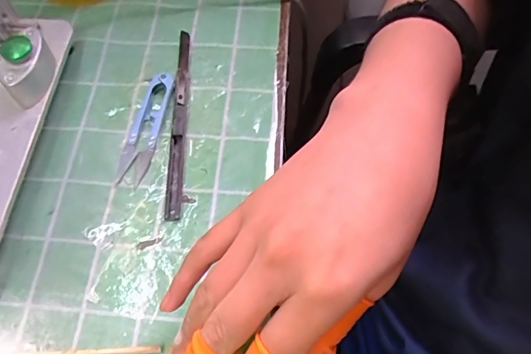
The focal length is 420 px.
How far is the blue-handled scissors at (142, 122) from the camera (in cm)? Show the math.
Opposite edges: (171, 74), (134, 188)
Real size across the view ≈ 9.4 cm
Size in the image = √((171 − 134)² + (188 − 74)²) = 120 px
Depth = focal length × real size ÷ size in the image = 420 × 9.4 ÷ 120 = 32.9 cm
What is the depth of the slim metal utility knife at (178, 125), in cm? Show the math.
Opposite edges: (188, 34), (173, 221)
Real size across the view ≈ 14.9 cm
Size in the image = √((188 − 173)² + (221 − 34)²) = 188 px
Depth = focal length × real size ÷ size in the image = 420 × 14.9 ÷ 188 = 33.3 cm
